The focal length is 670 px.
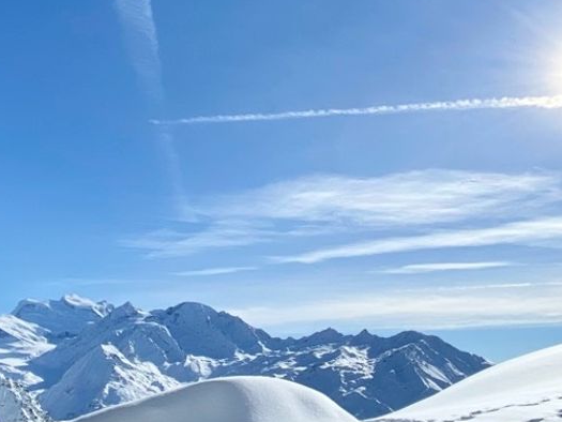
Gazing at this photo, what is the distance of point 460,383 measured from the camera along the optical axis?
27416 millimetres

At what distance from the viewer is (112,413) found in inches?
581

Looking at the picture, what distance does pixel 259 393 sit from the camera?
14.3 metres

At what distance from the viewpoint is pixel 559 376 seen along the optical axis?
22.6 metres

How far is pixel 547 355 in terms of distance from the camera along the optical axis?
28.2 metres

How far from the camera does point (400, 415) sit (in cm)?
1918

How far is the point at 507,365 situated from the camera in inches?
1098

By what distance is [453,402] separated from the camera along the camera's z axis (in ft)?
71.0

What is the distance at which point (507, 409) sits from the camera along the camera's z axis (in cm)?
1721
